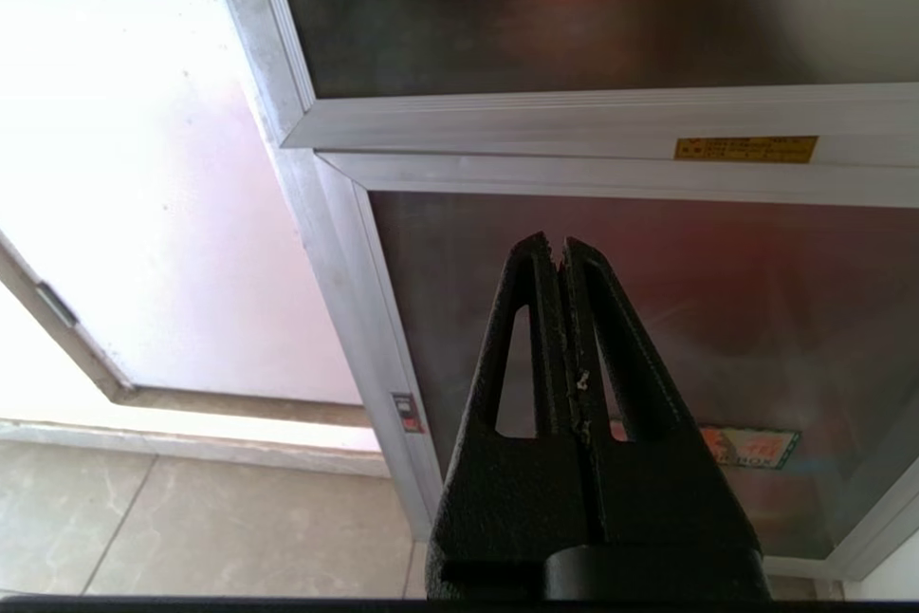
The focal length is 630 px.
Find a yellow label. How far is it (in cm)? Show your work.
Location: (760, 149)
Edge pixels: (675, 151), (813, 149)
Span in the image = √((813 - 675)² + (151 - 149)²) = 138 px
Physical span ≈ 8.6 cm
Distance = focal length × physical span / span in the image = 630 × 8.6 / 138 = 39.3 cm
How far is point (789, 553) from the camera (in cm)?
88.8
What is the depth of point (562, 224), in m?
0.486
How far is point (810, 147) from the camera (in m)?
0.401
